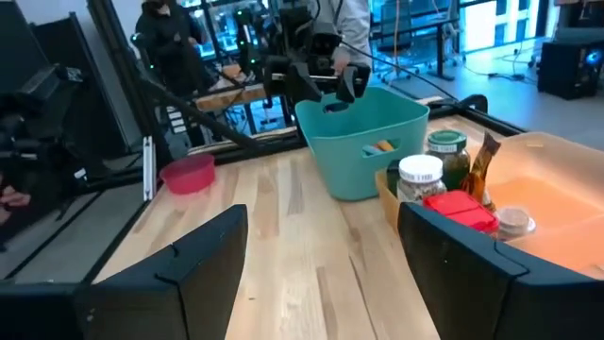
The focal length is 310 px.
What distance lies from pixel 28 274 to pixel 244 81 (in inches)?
75.71

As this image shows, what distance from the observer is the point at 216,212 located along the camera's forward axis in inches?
21.61

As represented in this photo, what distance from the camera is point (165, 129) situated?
2.417 ft

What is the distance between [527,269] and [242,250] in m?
0.074

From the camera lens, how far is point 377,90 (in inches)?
25.42

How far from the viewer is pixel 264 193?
581mm

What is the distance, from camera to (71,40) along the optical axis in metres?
3.313

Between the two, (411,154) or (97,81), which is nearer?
(411,154)

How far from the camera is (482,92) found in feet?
11.721

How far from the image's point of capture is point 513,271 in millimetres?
61

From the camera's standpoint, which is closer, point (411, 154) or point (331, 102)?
point (411, 154)

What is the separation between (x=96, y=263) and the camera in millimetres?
474

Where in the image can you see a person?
(166, 27)

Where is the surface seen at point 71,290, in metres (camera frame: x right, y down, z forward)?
(-0.027, 0.014, 0.035)

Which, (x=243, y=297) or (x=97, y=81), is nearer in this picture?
(x=243, y=297)

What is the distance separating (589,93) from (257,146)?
3.567 metres

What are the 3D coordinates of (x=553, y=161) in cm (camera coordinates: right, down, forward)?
(35.4, -0.8, 42.5)

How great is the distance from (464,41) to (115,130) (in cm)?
514.5
